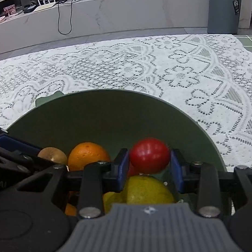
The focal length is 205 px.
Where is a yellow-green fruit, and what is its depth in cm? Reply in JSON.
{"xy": [148, 190], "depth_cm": 13.7}
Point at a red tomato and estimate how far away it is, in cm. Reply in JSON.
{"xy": [149, 155], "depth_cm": 13.6}
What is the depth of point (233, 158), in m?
0.218
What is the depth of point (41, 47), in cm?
152.5
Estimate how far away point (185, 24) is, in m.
1.573
